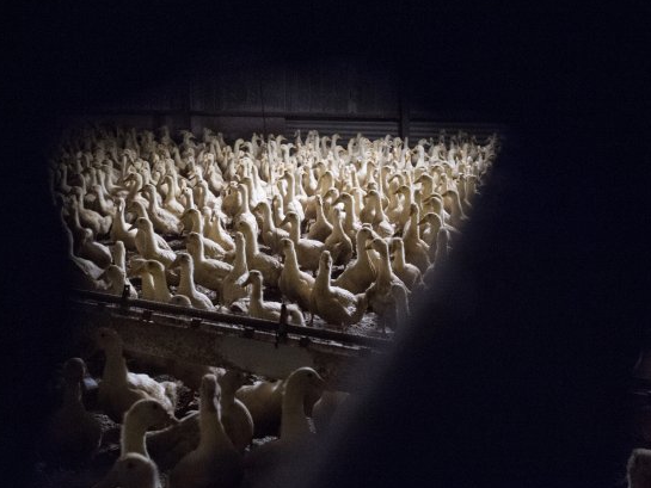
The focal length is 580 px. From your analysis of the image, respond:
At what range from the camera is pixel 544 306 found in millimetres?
3215

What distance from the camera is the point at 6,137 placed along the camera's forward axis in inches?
79.2

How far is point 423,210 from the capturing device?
16.1ft

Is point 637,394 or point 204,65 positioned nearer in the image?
point 637,394

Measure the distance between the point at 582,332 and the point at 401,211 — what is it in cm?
265

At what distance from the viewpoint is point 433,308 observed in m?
3.17

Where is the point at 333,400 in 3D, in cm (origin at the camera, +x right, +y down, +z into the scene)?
(3, 64, 236)

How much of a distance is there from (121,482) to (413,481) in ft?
3.64

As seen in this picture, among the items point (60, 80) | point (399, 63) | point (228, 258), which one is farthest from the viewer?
point (399, 63)

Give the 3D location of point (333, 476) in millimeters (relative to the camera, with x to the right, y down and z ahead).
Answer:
(27, 866, 2153)

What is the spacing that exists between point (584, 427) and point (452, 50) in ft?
27.3

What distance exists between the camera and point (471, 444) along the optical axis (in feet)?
7.74

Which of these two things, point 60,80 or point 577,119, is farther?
point 577,119

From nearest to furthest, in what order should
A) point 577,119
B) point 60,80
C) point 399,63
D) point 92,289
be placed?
point 60,80 → point 92,289 → point 577,119 → point 399,63

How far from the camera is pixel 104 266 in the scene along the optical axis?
4350 millimetres

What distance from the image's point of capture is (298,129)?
13.5 metres

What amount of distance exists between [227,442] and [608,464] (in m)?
1.50

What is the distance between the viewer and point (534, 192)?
20.9ft

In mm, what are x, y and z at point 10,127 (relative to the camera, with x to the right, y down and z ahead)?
(-1156, -431, 2015)

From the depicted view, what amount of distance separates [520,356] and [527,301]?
0.79 m

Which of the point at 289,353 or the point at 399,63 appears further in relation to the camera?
the point at 399,63

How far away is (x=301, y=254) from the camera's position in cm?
450

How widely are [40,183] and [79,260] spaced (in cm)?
163
